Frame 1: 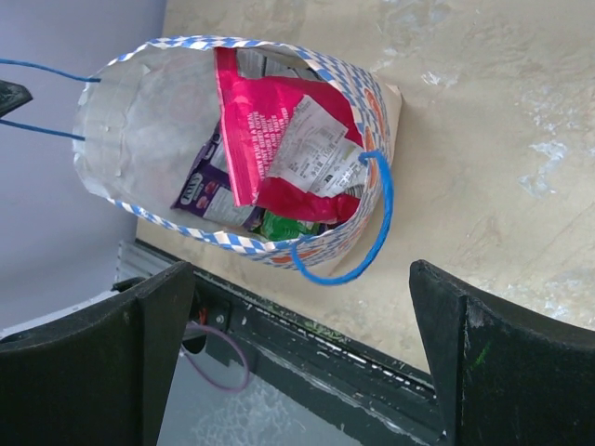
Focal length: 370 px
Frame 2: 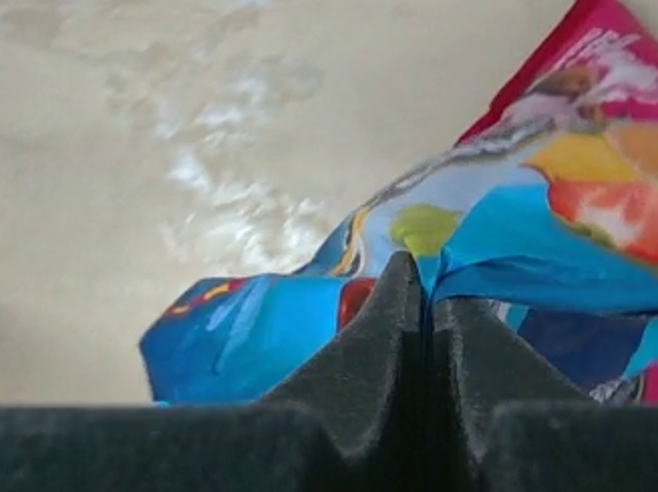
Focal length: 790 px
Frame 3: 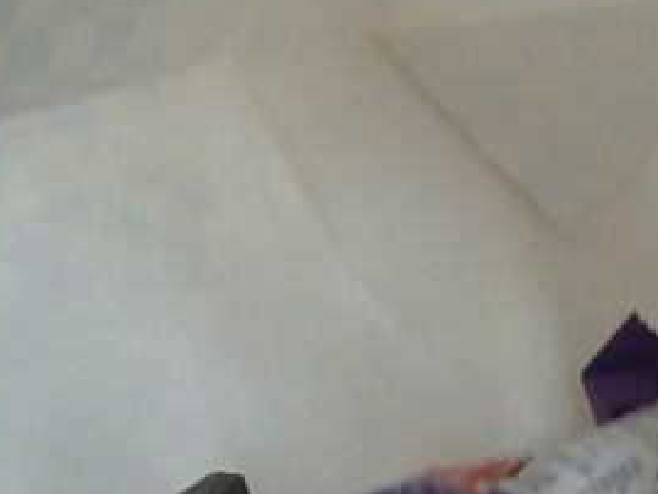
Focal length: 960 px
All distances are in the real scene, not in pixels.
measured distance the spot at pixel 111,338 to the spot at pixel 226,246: 0.04 meters.
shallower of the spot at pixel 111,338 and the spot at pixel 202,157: The spot at pixel 111,338.
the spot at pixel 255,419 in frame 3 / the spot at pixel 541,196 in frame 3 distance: 0.13 meters.
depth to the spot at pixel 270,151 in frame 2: 0.43 meters.
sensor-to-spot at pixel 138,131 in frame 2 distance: 0.45 meters.
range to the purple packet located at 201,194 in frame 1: 0.46 meters.
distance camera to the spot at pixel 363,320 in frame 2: 0.11 meters.
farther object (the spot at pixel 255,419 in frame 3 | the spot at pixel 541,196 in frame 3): The spot at pixel 541,196 in frame 3.
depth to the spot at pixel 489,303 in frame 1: 0.10 meters.
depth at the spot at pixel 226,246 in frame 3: 0.26 meters.
